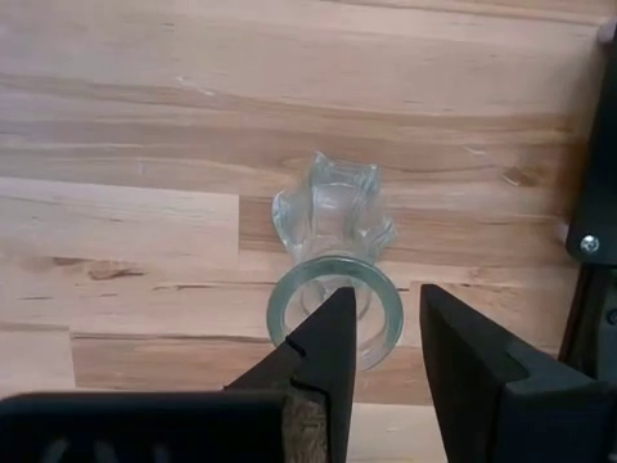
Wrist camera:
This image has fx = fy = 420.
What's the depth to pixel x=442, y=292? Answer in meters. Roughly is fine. Maybe 0.10 m.
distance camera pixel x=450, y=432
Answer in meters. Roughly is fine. Depth: 0.08 m.
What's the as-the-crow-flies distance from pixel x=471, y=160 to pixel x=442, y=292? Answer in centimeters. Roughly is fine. ~15 cm
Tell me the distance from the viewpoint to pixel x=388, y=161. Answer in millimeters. I'd estimate 223 mm.
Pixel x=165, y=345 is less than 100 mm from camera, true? No.
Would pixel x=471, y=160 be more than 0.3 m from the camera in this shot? No.
